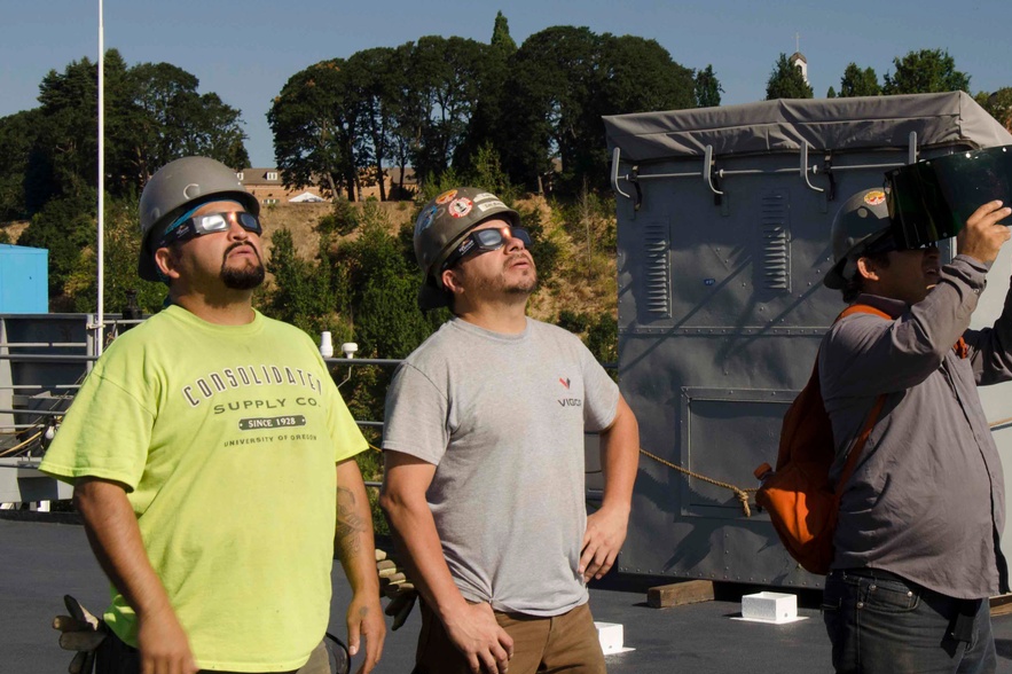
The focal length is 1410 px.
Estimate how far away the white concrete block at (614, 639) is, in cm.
623.4
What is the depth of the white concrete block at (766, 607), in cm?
692.2
